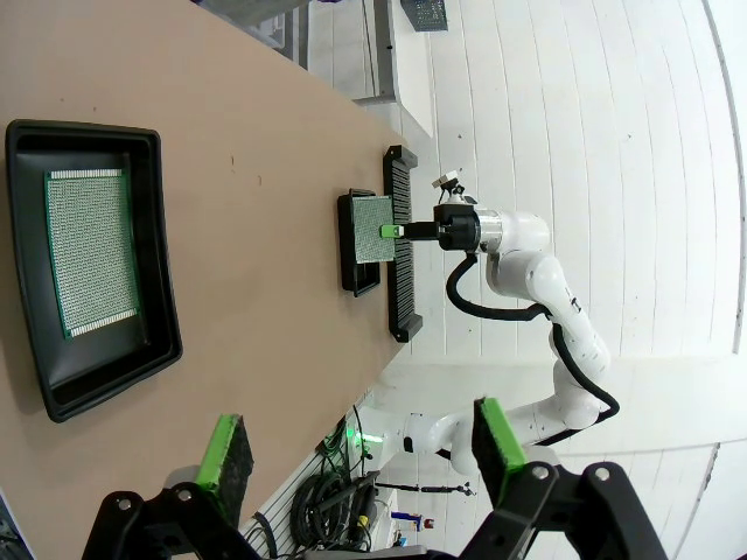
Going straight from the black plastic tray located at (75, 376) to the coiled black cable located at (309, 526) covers 76.9 cm.
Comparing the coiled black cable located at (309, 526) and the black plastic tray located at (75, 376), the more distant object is the coiled black cable.
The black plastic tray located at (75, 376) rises 3.1 cm from the tabletop.
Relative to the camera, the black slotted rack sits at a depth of 101.3 cm.
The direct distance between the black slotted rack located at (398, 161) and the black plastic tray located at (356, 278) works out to 41.4 cm.
